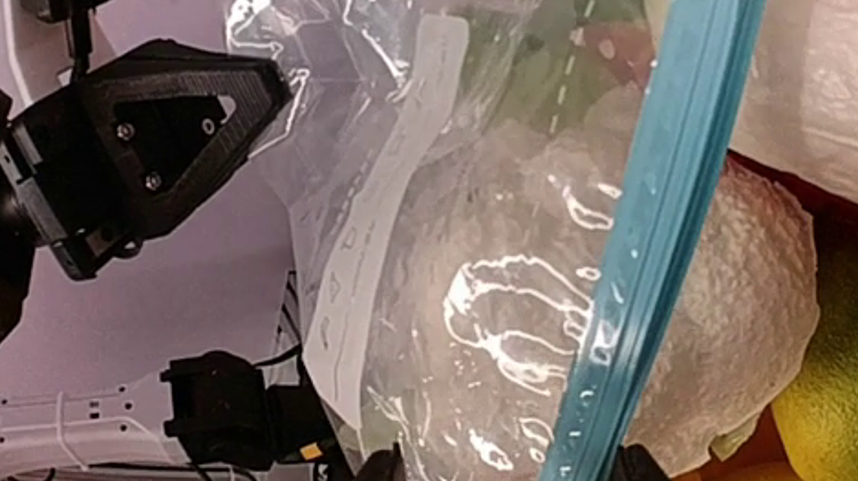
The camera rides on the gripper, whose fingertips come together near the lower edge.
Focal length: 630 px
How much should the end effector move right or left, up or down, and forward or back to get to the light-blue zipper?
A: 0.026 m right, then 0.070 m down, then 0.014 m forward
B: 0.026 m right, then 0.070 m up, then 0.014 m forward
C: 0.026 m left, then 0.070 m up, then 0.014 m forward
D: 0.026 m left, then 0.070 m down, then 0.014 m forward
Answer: B
